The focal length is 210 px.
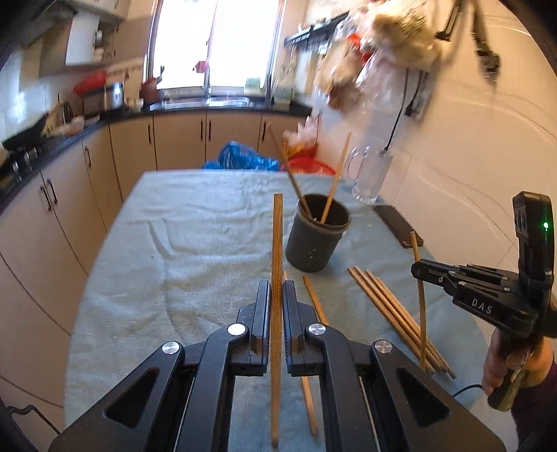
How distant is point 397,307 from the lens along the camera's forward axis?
297mm

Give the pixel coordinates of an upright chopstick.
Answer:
(276, 243)

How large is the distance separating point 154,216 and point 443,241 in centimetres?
75.8

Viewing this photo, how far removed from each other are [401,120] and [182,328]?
2.831 feet

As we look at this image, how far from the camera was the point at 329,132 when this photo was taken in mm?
1113

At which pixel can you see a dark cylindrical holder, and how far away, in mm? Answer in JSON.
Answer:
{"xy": [315, 239], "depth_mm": 294}

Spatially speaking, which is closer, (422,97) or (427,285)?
(427,285)

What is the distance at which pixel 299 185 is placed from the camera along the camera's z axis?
0.57m

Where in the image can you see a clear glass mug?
[370,173]

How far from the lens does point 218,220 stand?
40.2cm

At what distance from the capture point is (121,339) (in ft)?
0.62

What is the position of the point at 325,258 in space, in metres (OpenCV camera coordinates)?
(0.075, 0.041, 0.325)

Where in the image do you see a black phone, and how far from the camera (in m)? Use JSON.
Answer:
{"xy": [397, 224], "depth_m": 0.493}

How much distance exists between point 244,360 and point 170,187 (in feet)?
1.64

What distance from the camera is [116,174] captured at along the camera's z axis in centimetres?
123.9

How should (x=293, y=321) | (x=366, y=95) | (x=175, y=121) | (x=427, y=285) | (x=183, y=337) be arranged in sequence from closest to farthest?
(x=293, y=321) → (x=183, y=337) → (x=427, y=285) → (x=366, y=95) → (x=175, y=121)

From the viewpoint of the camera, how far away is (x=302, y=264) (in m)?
0.33

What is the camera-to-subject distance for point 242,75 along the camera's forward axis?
5.025 feet

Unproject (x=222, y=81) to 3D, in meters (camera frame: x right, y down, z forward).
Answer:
(-0.483, -1.349, 1.524)

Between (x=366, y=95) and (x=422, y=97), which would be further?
(x=366, y=95)

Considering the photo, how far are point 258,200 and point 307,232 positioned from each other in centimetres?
21.6
